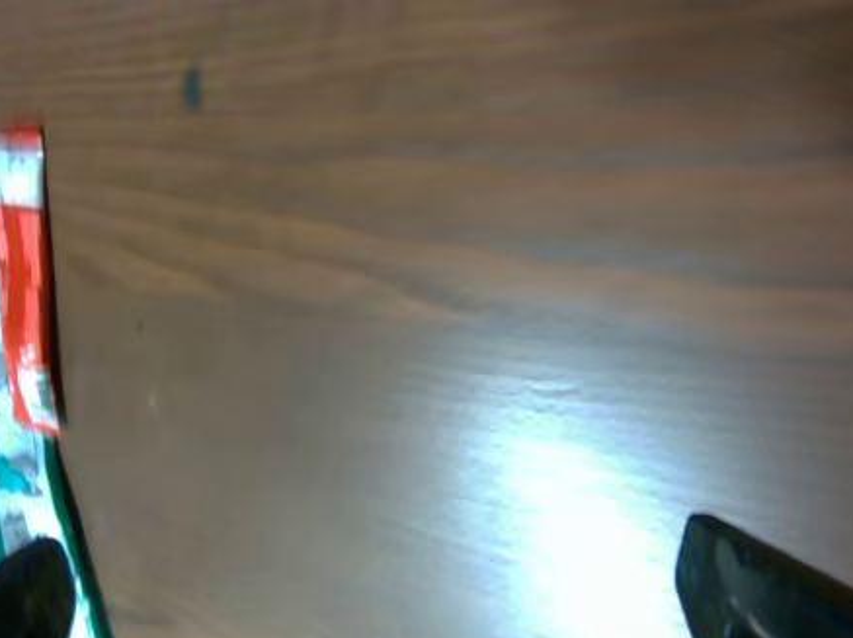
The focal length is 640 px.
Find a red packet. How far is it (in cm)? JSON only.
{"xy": [16, 145], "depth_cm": 29.0}
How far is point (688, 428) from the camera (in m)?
0.174
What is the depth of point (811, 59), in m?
0.140
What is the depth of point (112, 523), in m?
0.340
